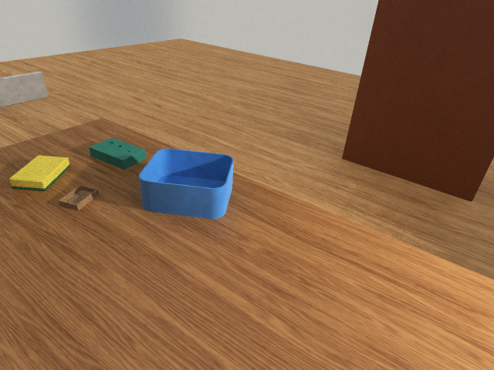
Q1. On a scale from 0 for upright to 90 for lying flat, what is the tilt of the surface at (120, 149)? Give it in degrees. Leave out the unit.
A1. 89

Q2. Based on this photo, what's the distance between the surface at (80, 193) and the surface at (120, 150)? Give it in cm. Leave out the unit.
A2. 17.2

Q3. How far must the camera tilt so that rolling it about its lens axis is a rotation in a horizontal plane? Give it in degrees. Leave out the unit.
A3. 59

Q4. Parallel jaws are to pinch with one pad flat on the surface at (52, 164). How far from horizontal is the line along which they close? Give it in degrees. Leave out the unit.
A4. 90

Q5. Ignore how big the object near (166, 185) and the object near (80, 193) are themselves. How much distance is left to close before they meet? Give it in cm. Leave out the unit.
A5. 10.3

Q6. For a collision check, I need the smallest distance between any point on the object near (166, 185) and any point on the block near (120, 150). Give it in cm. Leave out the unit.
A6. 9.6

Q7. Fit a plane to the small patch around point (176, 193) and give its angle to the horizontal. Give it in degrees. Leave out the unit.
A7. 90

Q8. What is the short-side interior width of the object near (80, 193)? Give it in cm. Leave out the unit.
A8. 4.0

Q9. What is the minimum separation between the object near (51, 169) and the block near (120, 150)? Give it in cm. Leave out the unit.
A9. 6.5

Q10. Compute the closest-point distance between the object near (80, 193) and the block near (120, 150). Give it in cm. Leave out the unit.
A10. 11.3

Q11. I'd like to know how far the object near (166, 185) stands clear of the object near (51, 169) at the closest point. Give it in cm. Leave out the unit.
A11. 21.6

